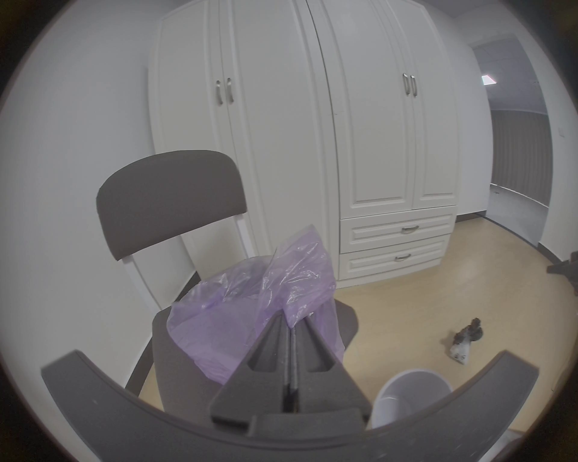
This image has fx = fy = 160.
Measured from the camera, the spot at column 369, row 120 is 0.507 metres away.
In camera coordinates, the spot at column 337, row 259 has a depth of 0.781 metres.
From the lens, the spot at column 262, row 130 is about 0.533 metres away.
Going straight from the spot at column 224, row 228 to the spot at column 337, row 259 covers 0.585 metres.
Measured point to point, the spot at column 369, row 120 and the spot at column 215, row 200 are 0.652 metres apart.
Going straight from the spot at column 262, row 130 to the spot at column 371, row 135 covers 0.440 metres.
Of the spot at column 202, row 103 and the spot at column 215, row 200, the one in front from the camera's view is the spot at column 215, row 200.
